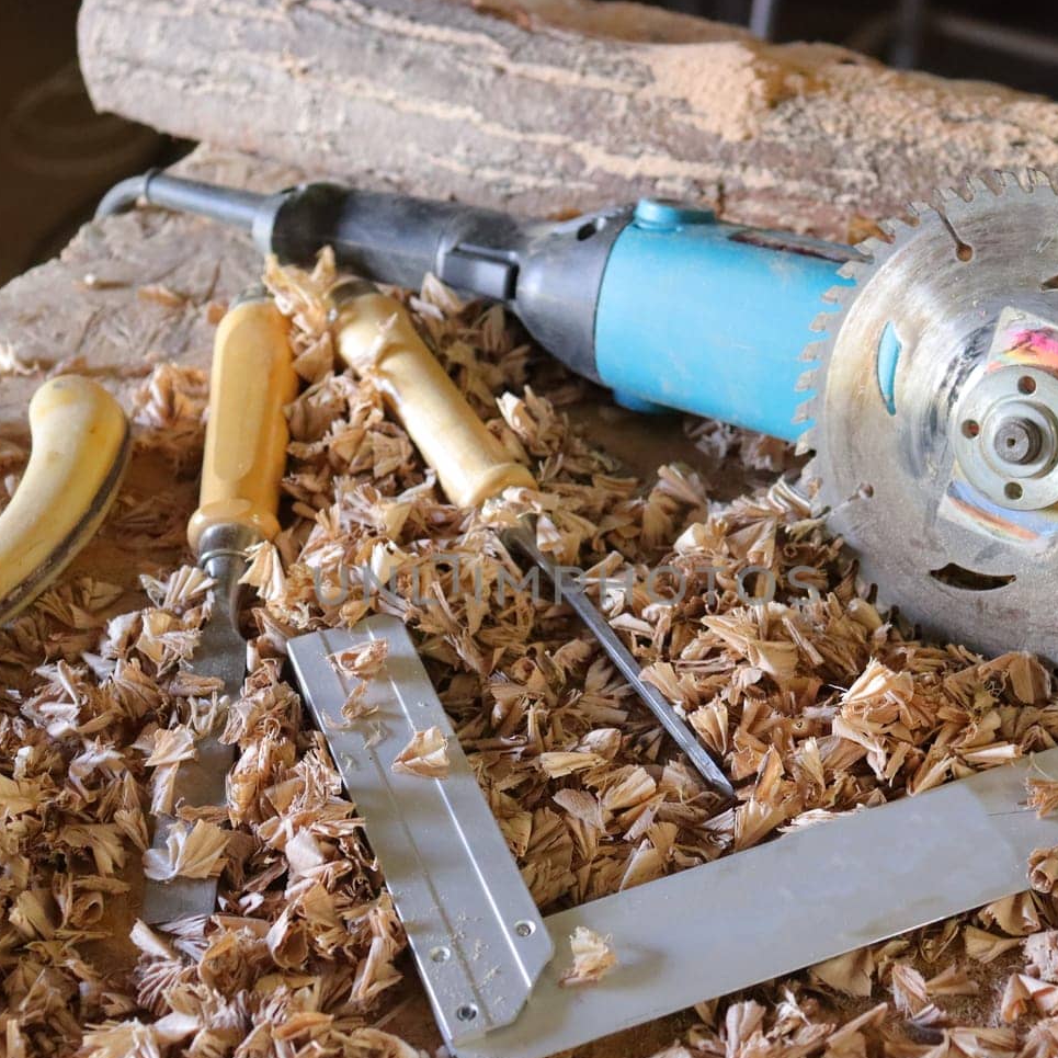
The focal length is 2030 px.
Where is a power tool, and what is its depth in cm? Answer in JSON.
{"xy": [907, 382], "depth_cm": 68.6}
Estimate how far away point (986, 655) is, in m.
0.70
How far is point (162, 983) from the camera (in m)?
0.62
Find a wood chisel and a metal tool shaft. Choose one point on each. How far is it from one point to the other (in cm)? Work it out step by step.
Wood chisel: at (226, 556), depth ≈ 72.1 cm
Metal tool shaft: at (617, 653), depth ≈ 69.9 cm
Offset in the image plane ≈ 14.2 cm
Depth offset = 72.1 - 69.9 = 2.2 cm
Straight-line distance = √(offset in the image plane² + depth offset²) = √(14.2² + 2.2²) = 14.4 cm
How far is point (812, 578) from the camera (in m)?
0.72
